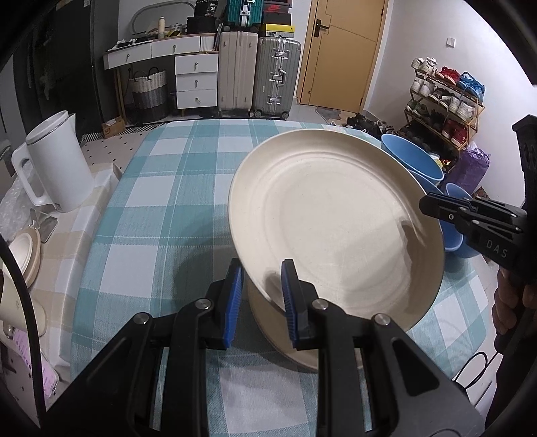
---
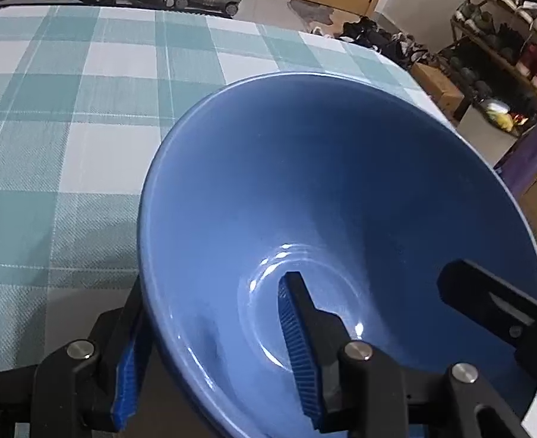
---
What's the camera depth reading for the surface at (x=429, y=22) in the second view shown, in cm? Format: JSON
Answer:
{"result_cm": 245.8}
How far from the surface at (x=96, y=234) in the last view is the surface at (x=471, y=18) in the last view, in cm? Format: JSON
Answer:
{"result_cm": 232.3}
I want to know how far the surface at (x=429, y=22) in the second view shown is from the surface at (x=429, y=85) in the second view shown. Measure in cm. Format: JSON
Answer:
{"result_cm": 119.8}
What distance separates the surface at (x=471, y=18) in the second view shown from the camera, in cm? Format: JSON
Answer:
{"result_cm": 169.8}
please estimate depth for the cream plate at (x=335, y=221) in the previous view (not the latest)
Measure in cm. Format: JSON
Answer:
{"result_cm": 16.9}
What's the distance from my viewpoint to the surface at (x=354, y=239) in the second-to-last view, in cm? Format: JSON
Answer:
{"result_cm": 16.1}
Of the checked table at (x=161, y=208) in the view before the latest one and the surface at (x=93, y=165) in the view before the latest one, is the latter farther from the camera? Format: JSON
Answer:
{"result": true}
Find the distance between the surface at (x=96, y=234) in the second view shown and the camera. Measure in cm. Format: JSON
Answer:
{"result_cm": 26.1}
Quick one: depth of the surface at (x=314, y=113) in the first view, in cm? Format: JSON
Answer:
{"result_cm": 245.9}
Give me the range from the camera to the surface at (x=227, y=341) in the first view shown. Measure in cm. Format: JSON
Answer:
{"result_cm": 6.1}
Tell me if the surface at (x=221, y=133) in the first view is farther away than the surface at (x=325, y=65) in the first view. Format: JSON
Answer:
{"result": false}
